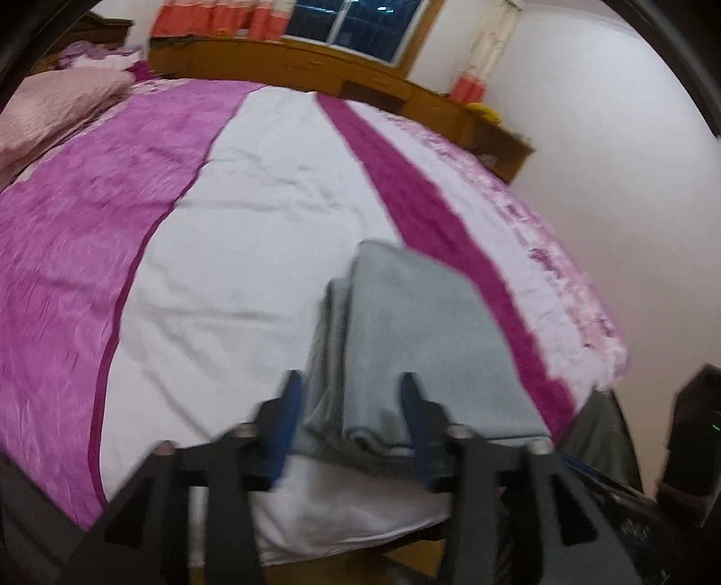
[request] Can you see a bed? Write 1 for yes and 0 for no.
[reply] 1
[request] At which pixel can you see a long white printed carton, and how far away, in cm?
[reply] I don't see the long white printed carton anywhere in the frame.
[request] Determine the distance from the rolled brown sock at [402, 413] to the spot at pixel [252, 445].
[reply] I don't see a rolled brown sock.
